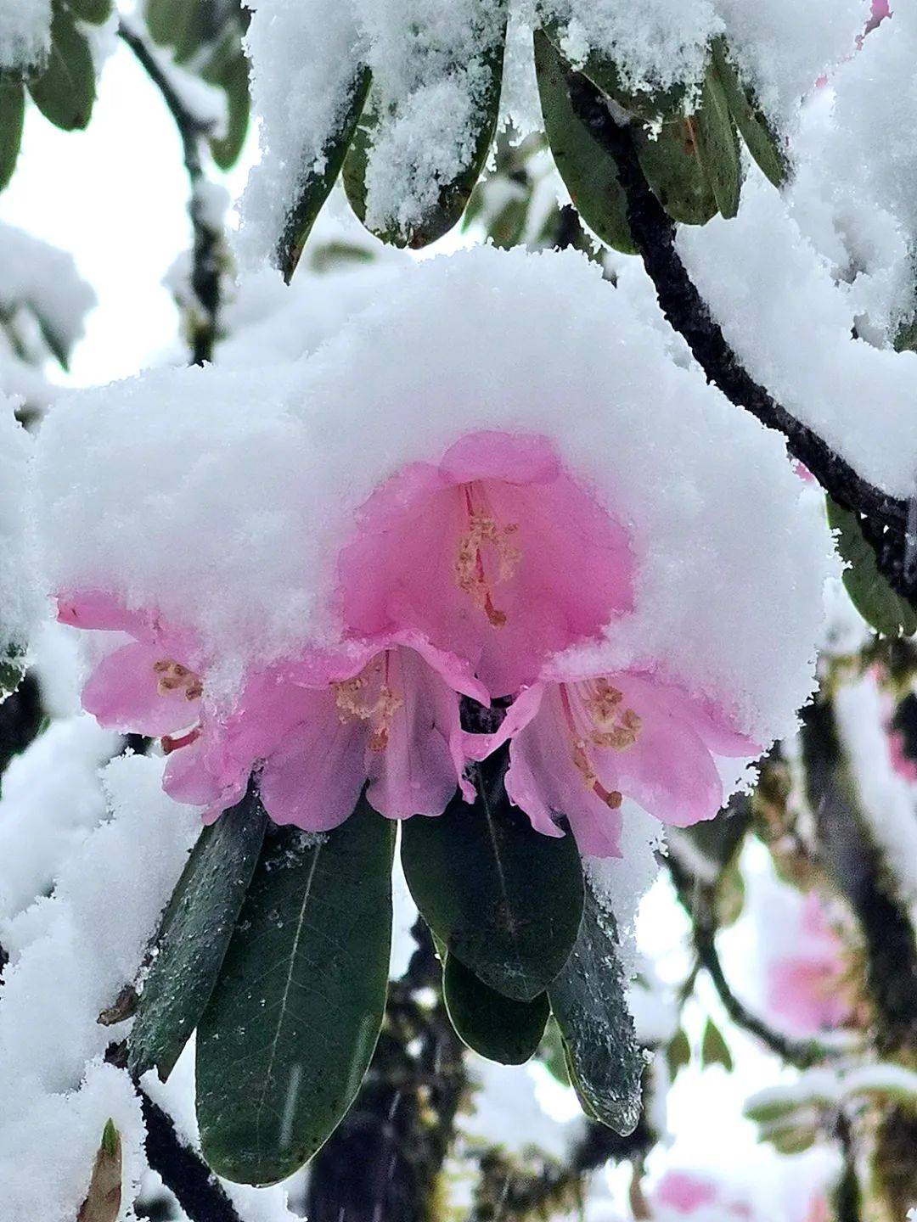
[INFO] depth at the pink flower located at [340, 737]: 41.7 cm
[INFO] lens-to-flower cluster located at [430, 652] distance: 38.0 cm
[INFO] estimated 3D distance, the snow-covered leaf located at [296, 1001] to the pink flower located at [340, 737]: 5.7 cm
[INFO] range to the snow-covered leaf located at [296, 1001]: 40.1 cm
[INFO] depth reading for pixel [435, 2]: 40.5 cm
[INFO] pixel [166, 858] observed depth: 47.4 cm
